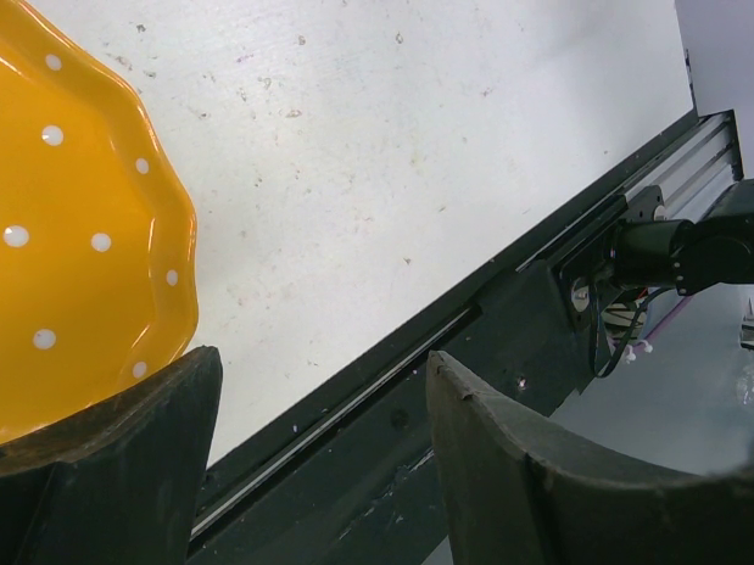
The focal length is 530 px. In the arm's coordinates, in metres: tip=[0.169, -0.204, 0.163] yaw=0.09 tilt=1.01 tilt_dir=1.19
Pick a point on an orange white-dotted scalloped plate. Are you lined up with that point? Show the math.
Orange white-dotted scalloped plate: pixel (11, 219)
Going straight down, the gripper lands at: (162, 323)
Gap right in the picture: about -0.069 m
Gap up in the picture: about 0.044 m
Picture right, in the arm's axes = (cos(yaw), sin(yaw)) = (cos(0.09), sin(0.09)) = (0.996, 0.090)
Picture up, in the arm's axes = (-sin(yaw), cos(yaw)) = (-0.090, 0.996)
Move = gap right * picture right + gap up * picture up = -0.069 * (0.996, 0.090) + 0.044 * (-0.090, 0.996) = (-0.073, 0.038) m
New position = tip + move = (0.169, -0.204) + (-0.073, 0.038) = (0.096, -0.166) m
Length of the move = sqrt((-0.073)^2 + 0.038^2) = 0.082 m
Lined up (within 0.02 m)? 0.082 >= 0.02, so no
